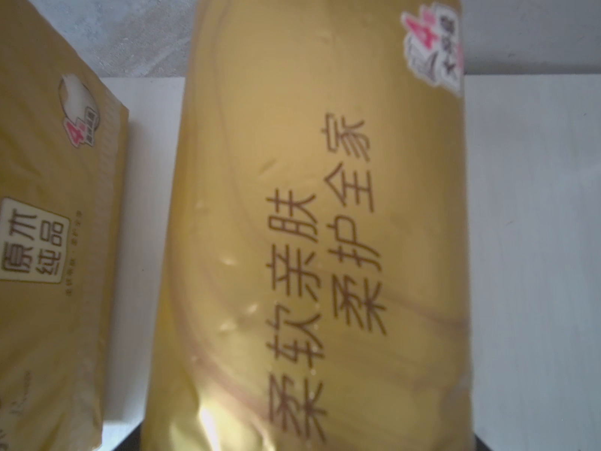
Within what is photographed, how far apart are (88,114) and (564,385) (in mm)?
250

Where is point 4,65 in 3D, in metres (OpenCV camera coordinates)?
(-0.091, -0.046, 0.080)

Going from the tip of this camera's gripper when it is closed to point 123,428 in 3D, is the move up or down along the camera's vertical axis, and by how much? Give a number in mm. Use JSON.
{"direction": "down", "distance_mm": 35}

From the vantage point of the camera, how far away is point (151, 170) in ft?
0.476

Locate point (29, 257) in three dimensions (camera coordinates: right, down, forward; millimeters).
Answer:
(-89, 10, 83)

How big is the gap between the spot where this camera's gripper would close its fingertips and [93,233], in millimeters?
107

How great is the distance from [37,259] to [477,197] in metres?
0.195

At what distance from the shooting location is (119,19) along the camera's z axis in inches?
10.20

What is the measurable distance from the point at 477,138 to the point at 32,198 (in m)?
0.204

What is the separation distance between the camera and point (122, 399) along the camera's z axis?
119mm

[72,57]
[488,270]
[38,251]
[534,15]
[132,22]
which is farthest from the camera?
[132,22]

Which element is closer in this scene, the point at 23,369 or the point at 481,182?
the point at 23,369

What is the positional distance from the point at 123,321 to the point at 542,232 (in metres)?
0.223

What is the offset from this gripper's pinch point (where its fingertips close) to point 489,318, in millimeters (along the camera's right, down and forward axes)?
(94, -11, 31)

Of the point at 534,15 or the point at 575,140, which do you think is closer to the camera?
the point at 575,140

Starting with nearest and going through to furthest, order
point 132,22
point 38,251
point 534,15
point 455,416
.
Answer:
point 455,416
point 38,251
point 534,15
point 132,22

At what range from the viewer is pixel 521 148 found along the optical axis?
0.143m

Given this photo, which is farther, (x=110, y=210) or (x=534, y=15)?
(x=534, y=15)

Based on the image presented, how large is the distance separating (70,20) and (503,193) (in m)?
0.400

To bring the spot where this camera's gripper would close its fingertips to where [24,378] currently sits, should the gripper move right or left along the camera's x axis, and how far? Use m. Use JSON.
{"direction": "left", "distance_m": 0.089}

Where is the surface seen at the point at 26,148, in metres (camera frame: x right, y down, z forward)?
(-0.090, -0.024, 0.085)

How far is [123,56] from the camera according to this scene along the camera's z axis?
248 mm

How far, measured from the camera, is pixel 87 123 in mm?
112

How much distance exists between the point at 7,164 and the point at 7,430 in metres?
0.074

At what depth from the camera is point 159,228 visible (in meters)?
0.137

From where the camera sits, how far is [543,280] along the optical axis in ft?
0.418

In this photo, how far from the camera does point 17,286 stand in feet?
0.258
